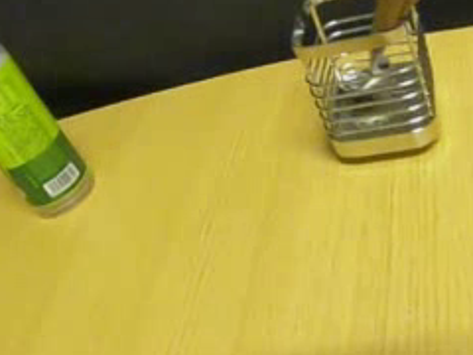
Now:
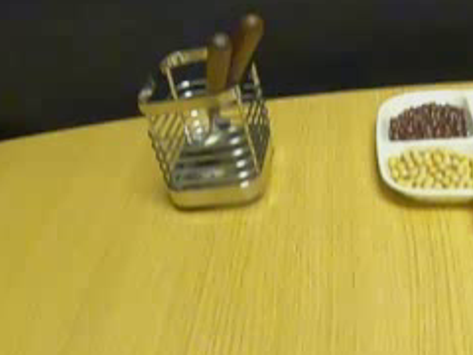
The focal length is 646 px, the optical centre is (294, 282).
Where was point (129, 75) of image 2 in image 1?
[265, 19]
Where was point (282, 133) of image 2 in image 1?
[443, 71]
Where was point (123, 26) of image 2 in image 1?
out of view
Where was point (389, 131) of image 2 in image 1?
out of view
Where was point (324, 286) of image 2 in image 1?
out of view
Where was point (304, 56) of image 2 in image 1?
out of view
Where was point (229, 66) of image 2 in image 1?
out of view
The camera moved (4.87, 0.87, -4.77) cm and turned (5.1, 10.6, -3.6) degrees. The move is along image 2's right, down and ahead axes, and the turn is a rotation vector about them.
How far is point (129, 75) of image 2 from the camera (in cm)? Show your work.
Same point in image 1: (265, 19)
Lens distortion: too large to triangulate
Depth ≈ 65.8 cm
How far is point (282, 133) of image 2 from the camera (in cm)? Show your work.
Same point in image 1: (443, 71)
Lens distortion: too large to triangulate
Depth ≈ 58.1 cm
